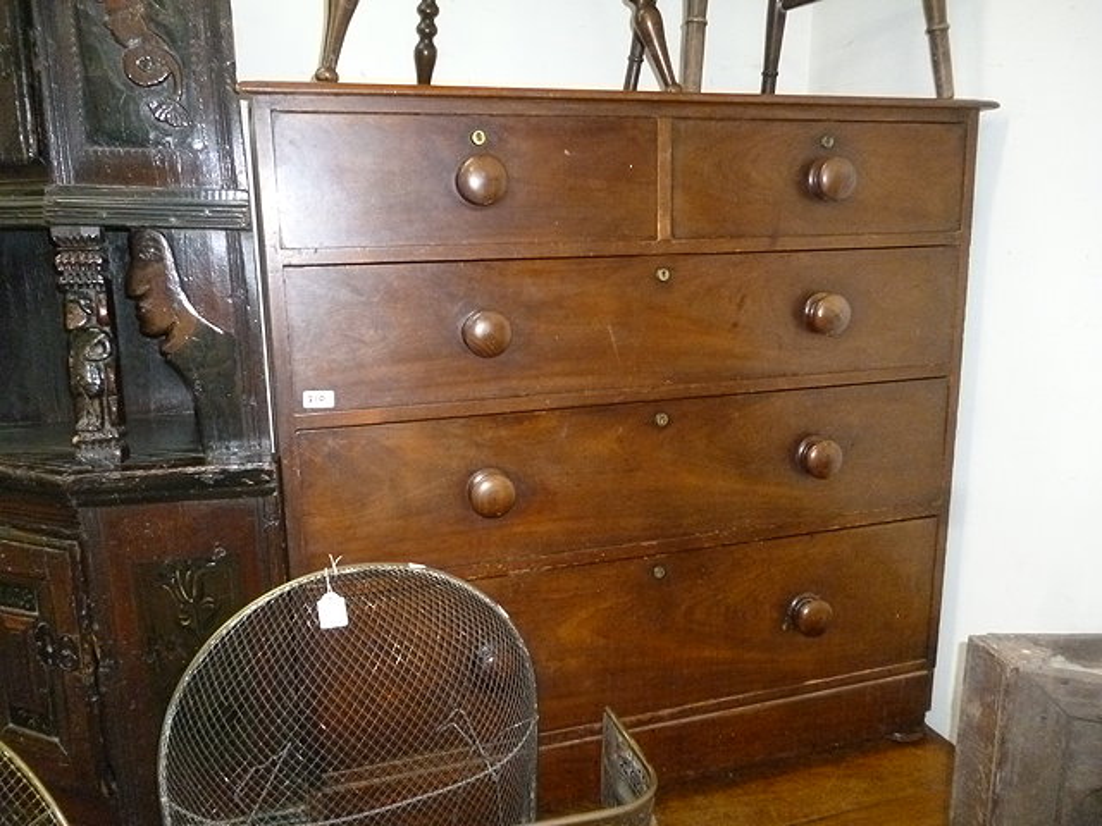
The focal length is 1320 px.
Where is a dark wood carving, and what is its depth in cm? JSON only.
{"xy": [90, 345], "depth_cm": 191.9}
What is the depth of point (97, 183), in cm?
187.1
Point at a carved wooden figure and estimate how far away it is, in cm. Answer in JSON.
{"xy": [186, 341], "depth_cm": 196.2}
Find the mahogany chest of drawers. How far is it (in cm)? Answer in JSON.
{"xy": [632, 389], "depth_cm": 202.7}
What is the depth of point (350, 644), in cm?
198.6
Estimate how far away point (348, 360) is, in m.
1.897
